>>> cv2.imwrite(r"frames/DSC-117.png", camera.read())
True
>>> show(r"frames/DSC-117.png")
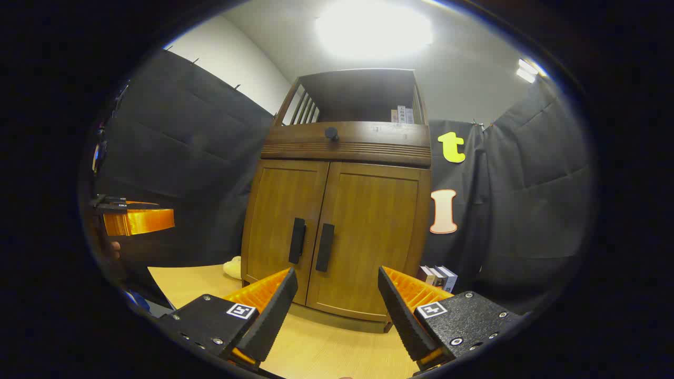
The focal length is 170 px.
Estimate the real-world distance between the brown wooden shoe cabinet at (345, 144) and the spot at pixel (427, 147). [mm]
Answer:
241
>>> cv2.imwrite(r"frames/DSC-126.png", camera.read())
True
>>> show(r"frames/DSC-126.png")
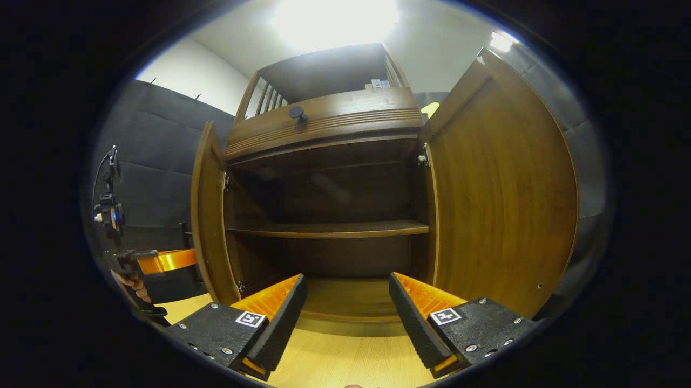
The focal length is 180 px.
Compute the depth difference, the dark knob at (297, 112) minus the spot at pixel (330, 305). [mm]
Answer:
-111
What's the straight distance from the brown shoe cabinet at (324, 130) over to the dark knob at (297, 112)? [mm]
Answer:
85
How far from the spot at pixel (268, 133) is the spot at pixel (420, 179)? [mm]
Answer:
417
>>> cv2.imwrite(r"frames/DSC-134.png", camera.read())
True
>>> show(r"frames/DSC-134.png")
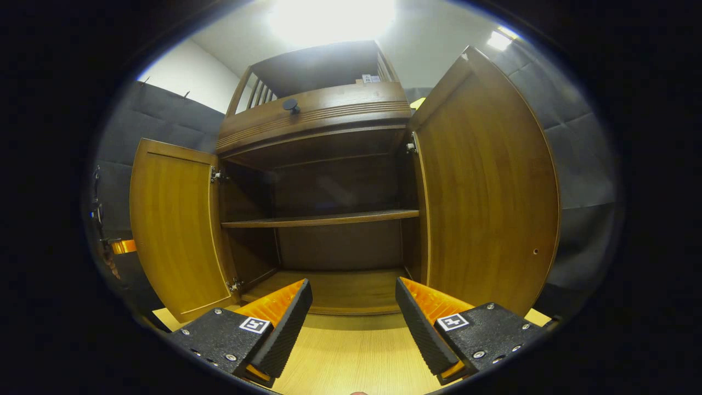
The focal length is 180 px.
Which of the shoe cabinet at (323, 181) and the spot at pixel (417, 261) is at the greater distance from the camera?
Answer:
shoe cabinet at (323, 181)
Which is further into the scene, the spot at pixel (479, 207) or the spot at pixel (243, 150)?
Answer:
spot at pixel (243, 150)
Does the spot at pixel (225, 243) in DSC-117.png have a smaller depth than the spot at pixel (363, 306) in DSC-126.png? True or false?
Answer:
False
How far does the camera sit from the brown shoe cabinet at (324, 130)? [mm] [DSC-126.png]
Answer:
367
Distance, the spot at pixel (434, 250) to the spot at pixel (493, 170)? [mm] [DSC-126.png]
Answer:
219
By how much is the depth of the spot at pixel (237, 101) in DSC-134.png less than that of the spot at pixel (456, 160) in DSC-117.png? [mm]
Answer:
456
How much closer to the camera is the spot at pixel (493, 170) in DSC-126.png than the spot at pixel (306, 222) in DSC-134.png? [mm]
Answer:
243
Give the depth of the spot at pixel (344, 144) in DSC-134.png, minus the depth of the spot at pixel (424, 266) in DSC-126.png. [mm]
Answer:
120
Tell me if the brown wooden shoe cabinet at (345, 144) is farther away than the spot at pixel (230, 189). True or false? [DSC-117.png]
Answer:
False
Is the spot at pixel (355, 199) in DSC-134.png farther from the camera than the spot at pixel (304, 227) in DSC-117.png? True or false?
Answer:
True
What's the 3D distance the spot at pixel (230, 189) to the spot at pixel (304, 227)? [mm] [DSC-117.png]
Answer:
1102
